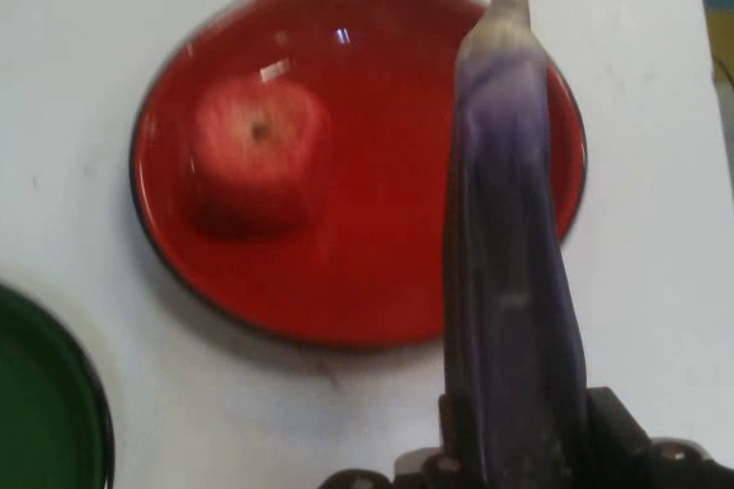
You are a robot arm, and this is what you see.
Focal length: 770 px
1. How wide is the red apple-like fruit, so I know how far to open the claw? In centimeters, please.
6.8 cm
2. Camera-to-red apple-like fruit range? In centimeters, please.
38.9 cm
